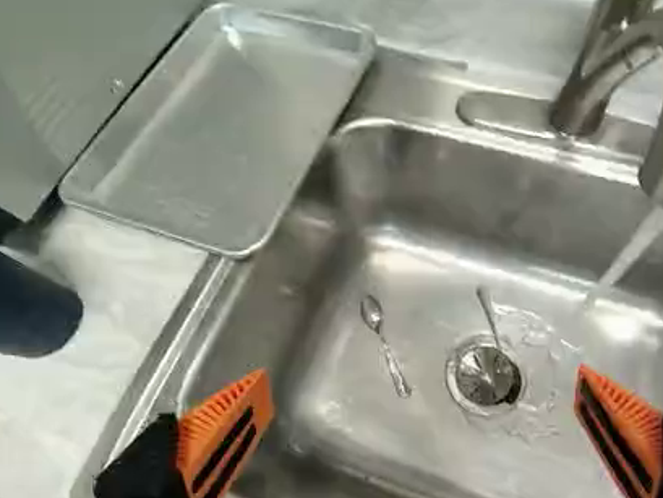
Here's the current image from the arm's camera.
Along the camera's viewing axis, the spot at pixel x=213, y=263 is 420 mm out.
The distance between the lens and the spoon @ x=386, y=349 is 551 mm.
The spot at pixel x=213, y=200 lies at roughly 453 mm from the camera.
Relative to the camera, the metal tray @ x=218, y=127 sits at a depth of 505 mm.
The vector from the spot at pixel x=274, y=294 to the metal tray @ x=218, y=127 has a length of 207 mm.
Going straight from the spoon @ x=386, y=349 to the spot at pixel x=639, y=271 covers 366 mm.
The 3D distance between the spot at pixel x=490, y=171 and the spot at pixel x=161, y=321 comes to 385 mm.
The distance between the lens and the spot at pixel x=274, y=294 is 454 mm.
